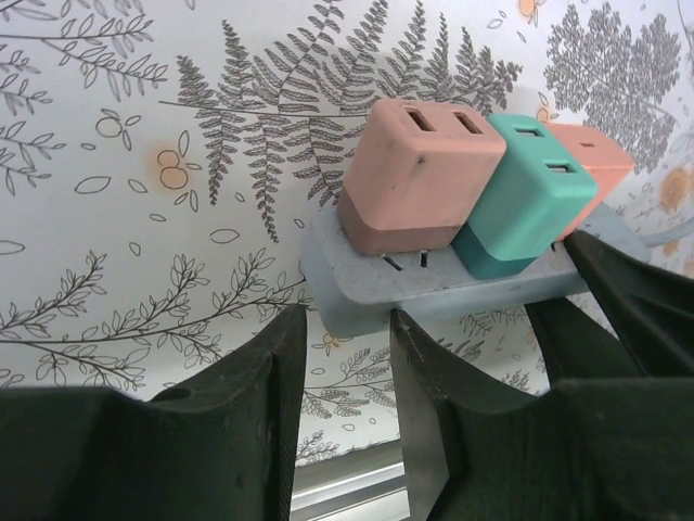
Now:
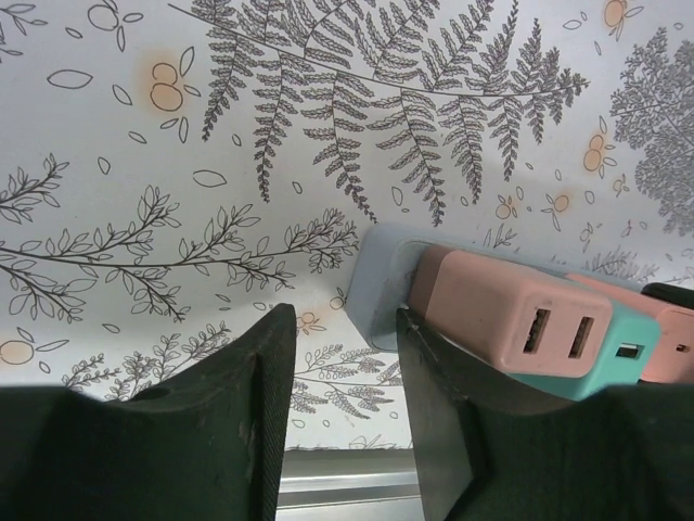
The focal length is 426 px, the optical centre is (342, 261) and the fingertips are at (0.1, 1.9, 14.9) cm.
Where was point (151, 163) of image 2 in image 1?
[173, 236]
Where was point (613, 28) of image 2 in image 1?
[529, 17]
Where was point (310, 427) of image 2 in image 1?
[360, 427]
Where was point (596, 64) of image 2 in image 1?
[524, 50]
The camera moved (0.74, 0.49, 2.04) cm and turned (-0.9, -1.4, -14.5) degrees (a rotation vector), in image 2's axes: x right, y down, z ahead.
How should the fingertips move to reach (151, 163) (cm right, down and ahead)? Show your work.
Match in image 1: (173, 236)
Lens distortion: small
With the camera's turn undone = (173, 236) rotated by (0.9, 1.4, 14.5) degrees = (197, 190)
Shift in x = 197 - 151 = 46 px
Pixels from centre = 197 - 342 = -145 px
Depth = (focal length * move right - pixels from centre * move ahead) / shift = (426 * 0.74 - (-145) * 2.04) / 46 = (315.24 - (-295.8)) / 46 = 611.04 / 46 = 13.3 cm
Right of the camera = (x - centre x) * depth / focal length = (151 - 342) * 13.3 / 426 = -6.0 cm
Down from the camera = (y - centre y) * depth / focal length = (163 - 261) * 13.3 / 426 = -3.1 cm
Offset = (right, down, depth) - fingertips = (-6.0, -3.1, 13.3) - (0.1, 1.9, 14.9) = (-6.1, -5.0, -1.6) cm
Between the fingers? no
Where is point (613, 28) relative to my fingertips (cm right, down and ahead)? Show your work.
Match in image 1: (529, 17)
Lens distortion: small
With the camera's turn undone = (529, 17) rotated by (0.9, 1.4, 14.5) degrees = (601, 62)
Shift in y = 62 - 28 = 34 px
Pixels from centre = 62 - 261 = -199 px
Depth = (focal length * move down - pixels from centre * move ahead) / shift = (426 * 0.49 - (-199) * 2.04) / 34 = (208.74 - (-405.96)) / 34 = 614.7 / 34 = 18.1 cm
Right of the camera = (x - centre x) * depth / focal length = (613 - 342) * 18.1 / 426 = 11.5 cm
Down from the camera = (y - centre y) * depth / focal length = (28 - 261) * 18.1 / 426 = -9.9 cm
Offset = (right, down, depth) - fingertips = (11.5, -9.9, 18.1) - (0.1, 1.9, 14.9) = (11.4, -11.8, 3.2) cm
Between the fingers? no
